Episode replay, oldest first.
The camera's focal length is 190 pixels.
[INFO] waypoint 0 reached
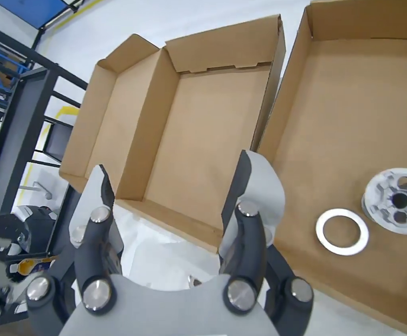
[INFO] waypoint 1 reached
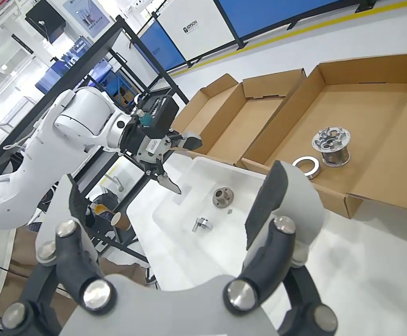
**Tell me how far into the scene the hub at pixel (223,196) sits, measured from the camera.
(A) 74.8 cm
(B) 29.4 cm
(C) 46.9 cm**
(C) 46.9 cm

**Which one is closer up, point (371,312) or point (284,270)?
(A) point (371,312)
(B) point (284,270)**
(B) point (284,270)

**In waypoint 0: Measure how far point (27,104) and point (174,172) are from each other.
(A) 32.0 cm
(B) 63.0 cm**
(B) 63.0 cm

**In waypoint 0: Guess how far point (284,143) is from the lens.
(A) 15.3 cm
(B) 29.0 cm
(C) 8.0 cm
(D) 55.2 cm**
(B) 29.0 cm

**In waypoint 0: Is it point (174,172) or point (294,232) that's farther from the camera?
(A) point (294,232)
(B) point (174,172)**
(B) point (174,172)

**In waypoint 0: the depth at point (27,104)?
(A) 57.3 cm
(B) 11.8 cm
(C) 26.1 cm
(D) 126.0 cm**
(A) 57.3 cm

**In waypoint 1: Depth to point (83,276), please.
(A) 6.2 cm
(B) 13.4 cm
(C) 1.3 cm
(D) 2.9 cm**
(A) 6.2 cm

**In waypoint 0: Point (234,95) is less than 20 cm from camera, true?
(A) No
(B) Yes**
(A) No

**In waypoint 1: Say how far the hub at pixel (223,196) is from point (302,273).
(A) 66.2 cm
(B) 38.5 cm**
(B) 38.5 cm

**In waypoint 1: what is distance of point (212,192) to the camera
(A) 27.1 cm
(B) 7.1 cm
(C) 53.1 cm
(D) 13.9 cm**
(C) 53.1 cm

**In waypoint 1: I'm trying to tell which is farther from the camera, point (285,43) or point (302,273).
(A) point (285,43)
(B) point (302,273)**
(A) point (285,43)

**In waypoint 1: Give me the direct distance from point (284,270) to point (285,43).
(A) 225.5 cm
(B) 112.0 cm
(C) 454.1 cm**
(A) 225.5 cm

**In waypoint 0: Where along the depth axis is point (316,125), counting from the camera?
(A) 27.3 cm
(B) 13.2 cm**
(A) 27.3 cm

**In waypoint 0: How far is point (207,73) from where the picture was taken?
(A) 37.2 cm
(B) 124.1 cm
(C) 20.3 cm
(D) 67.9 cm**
(A) 37.2 cm

